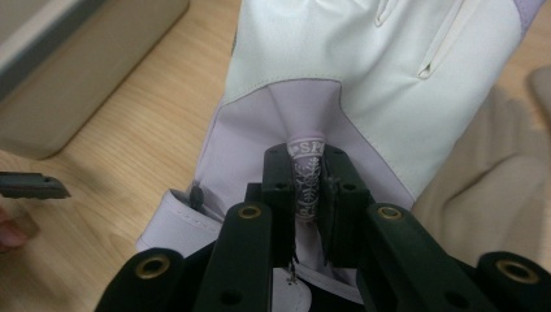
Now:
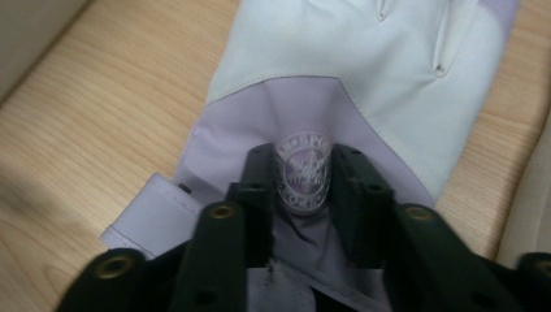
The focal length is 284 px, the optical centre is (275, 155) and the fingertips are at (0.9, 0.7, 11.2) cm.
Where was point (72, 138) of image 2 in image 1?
[128, 151]
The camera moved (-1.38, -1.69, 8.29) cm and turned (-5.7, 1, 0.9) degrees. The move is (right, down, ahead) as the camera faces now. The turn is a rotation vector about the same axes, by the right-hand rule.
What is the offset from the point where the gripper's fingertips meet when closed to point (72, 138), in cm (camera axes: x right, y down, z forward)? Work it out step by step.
In image 1: (128, 151)
Lens distortion: small
With the camera's turn undone = (128, 151) rotated by (5.7, -1, -0.9) degrees = (120, 125)
Shift in x = 120 - 72 = 48 px
Pixels from centre = 120 - 275 = -155 px
Depth = (focal length · move right - pixels from centre · move ahead) / shift = (284 · (-1.38) - (-155) · 8.29) / 48 = (-391.92 - (-1284.95)) / 48 = 893.03 / 48 = 18.6 cm
Right of the camera ≈ -13.5 cm
Down from the camera ≈ -1.1 cm
Offset = (right, down, depth) - fingertips = (-13.5, -1.1, 18.6) - (0.9, 0.7, 11.2) = (-14.4, -1.8, 7.4) cm
Would the fingertips close on that exact spot? no
